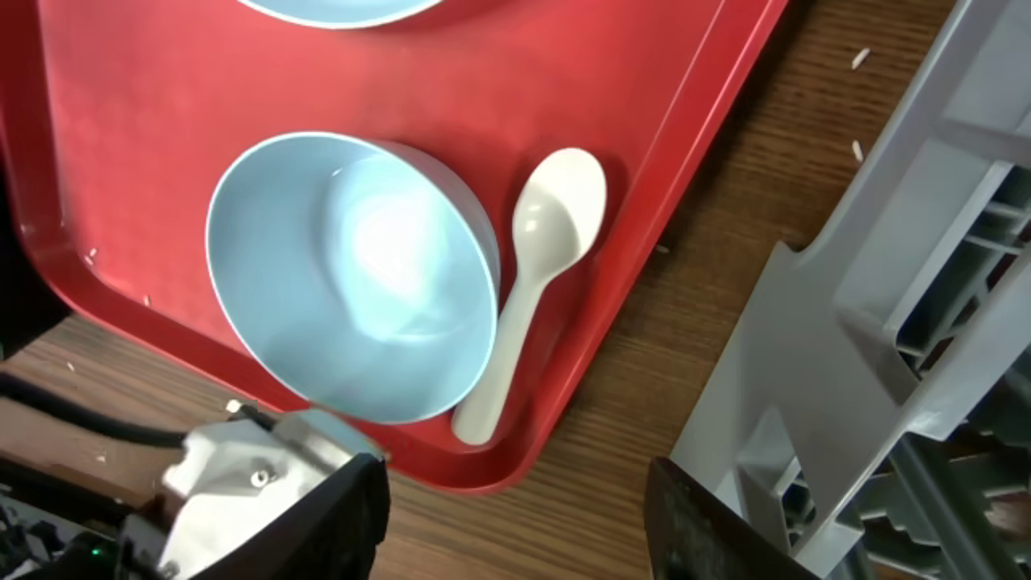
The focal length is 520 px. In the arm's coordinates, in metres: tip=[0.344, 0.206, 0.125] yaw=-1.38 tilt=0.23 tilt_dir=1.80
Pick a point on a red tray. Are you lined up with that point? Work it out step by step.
Red tray: pixel (149, 86)
Spot straight below the gripper: (584, 250)
Gap right in the image ≈ -0.198 m
Gap up in the image ≈ 0.056 m
Image right, in the arm's axes = (cos(yaw), sin(yaw)) = (cos(-1.38), sin(-1.38)) = (0.190, -0.982)
Image up, in the arm's axes = (-sin(yaw), cos(yaw)) = (0.982, 0.190)
Move = gap right × image right + gap up × image up = -0.198 × (0.190, -0.982) + 0.056 × (0.982, 0.190) = (0.017, 0.205) m
Target = tip + move = (0.344, 0.206) + (0.017, 0.205) = (0.361, 0.411) m
Distance to move = √(0.017² + 0.205²) = 0.206 m
Lined up (within 0.02 m)? 0.206 ≥ 0.02, so no
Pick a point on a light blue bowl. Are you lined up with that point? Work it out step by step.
Light blue bowl: pixel (356, 263)
Spot straight below the gripper: (584, 250)
Gap right in the image ≈ -0.103 m
Gap up in the image ≈ -0.019 m
Image right, in the arm's axes = (cos(yaw), sin(yaw)) = (cos(-1.38), sin(-1.38)) = (0.190, -0.982)
Image up, in the arm's axes = (-sin(yaw), cos(yaw)) = (0.982, 0.190)
Move = gap right × image right + gap up × image up = -0.103 × (0.190, -0.982) + (-0.019) × (0.982, 0.190) = (-0.038, 0.098) m
Target = tip + move = (0.344, 0.206) + (-0.038, 0.098) = (0.306, 0.304) m
Distance to move = √((-0.038)² + 0.098²) = 0.105 m
Lined up (within 0.02 m)? 0.105 ≥ 0.02, so no
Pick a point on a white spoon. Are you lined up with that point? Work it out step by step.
White spoon: pixel (559, 207)
Spot straight below the gripper: (584, 250)
Gap right in the image ≈ -0.010 m
Gap up in the image ≈ 0.016 m
Image right, in the arm's axes = (cos(yaw), sin(yaw)) = (cos(-1.38), sin(-1.38)) = (0.190, -0.982)
Image up, in the arm's axes = (-sin(yaw), cos(yaw)) = (0.982, 0.190)
Move = gap right × image right + gap up × image up = -0.010 × (0.190, -0.982) + 0.016 × (0.982, 0.190) = (0.014, 0.013) m
Target = tip + move = (0.344, 0.206) + (0.014, 0.013) = (0.358, 0.219) m
Distance to move = √(0.014² + 0.013²) = 0.019 m
Lined up (within 0.02 m)? 0.019 < 0.02, so yes
